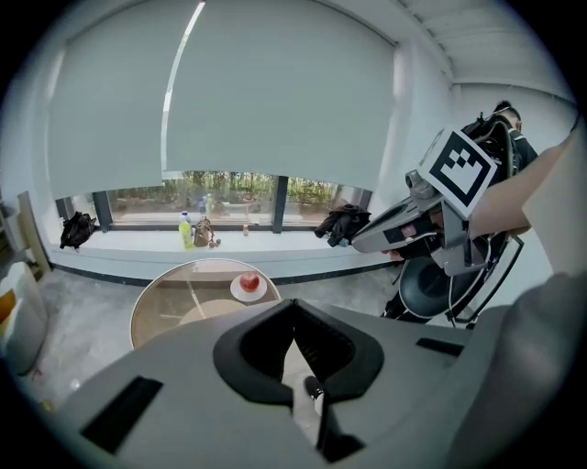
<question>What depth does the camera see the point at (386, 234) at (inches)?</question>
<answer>5.7</answer>
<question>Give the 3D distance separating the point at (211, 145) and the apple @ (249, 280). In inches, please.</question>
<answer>38.3</answer>
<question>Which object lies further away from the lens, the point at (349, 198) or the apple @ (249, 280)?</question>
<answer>point at (349, 198)</answer>
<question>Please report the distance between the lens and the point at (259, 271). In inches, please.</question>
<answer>28.4</answer>
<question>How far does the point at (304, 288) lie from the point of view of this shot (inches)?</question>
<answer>51.9</answer>
